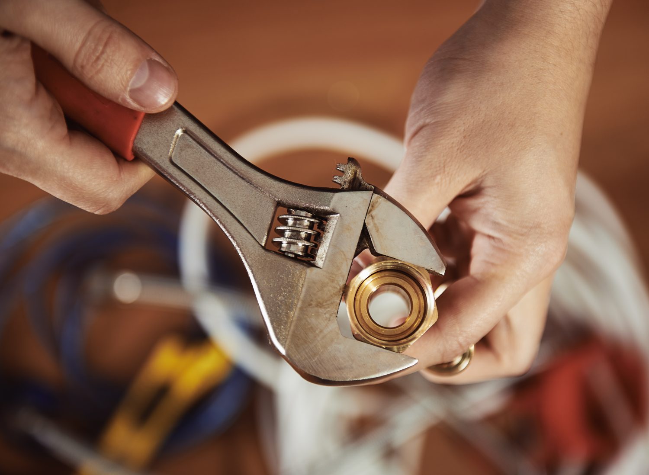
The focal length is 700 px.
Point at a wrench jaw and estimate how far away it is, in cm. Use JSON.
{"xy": [319, 303], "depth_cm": 21.8}
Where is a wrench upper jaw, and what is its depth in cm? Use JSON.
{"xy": [400, 235], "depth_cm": 21.8}
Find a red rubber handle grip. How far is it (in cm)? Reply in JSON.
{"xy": [88, 105], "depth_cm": 23.6}
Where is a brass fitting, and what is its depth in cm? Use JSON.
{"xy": [406, 287], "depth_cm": 21.8}
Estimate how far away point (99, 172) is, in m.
0.25
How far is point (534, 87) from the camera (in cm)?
24.0
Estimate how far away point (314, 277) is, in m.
0.22
